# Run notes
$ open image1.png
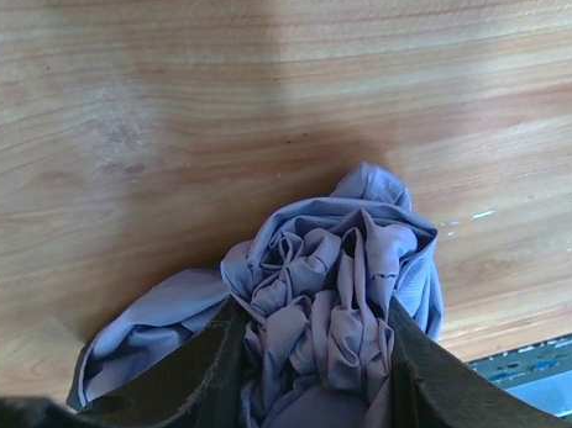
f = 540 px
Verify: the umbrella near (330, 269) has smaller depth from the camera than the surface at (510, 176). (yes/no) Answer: Yes
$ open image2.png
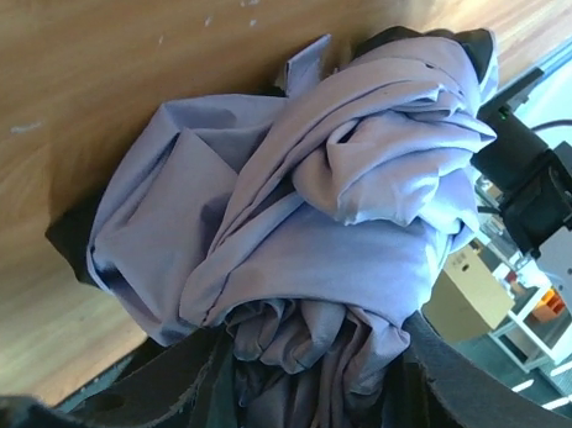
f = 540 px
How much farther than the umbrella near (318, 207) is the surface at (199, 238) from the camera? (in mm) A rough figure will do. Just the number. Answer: 26
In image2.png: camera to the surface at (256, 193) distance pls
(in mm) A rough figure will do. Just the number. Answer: 123
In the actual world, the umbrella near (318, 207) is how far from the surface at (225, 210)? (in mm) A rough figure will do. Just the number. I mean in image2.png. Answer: 25
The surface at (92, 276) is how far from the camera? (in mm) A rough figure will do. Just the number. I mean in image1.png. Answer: 157
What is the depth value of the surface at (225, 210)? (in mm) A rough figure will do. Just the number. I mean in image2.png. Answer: 128
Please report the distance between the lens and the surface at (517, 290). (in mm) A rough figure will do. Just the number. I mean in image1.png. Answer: 261
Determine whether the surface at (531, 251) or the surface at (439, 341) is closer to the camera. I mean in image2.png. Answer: surface at (439, 341)
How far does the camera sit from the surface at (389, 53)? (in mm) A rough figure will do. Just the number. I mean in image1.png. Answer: 112
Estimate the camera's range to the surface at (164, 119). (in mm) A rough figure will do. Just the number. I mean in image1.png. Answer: 113
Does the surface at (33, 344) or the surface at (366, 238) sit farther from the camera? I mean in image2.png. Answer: surface at (33, 344)
